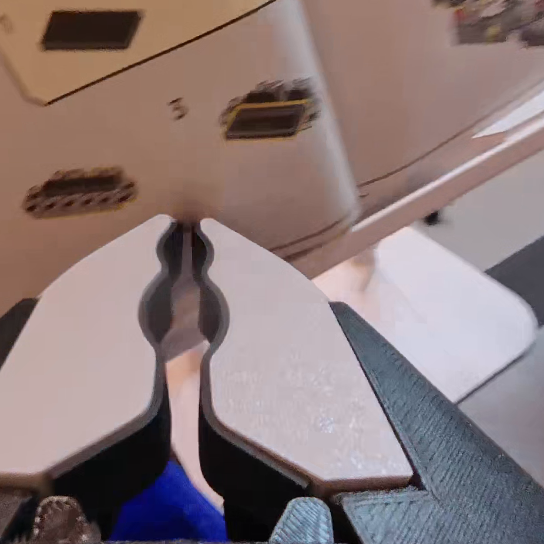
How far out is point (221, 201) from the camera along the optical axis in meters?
0.134

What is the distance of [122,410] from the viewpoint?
0.069m

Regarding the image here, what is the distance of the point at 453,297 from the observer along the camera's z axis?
33.2 centimetres

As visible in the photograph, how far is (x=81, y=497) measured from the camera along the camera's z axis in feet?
0.206

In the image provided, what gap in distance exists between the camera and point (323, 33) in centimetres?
13.7

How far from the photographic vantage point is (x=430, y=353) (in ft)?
1.012

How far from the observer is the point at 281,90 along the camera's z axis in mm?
126

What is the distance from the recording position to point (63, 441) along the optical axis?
0.208 ft

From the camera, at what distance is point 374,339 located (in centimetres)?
9.1
